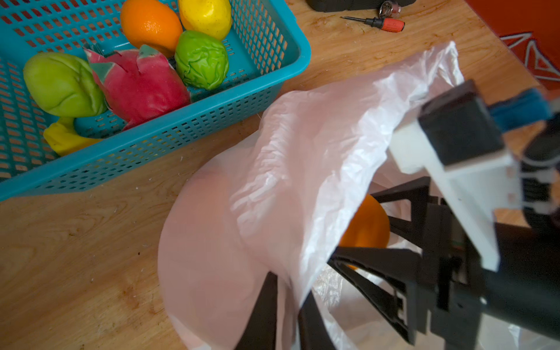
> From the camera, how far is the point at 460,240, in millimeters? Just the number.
121
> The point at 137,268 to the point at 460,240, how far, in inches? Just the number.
12.3
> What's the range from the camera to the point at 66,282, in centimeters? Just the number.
22.2
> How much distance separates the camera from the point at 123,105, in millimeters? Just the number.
208
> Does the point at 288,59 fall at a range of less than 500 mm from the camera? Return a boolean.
true
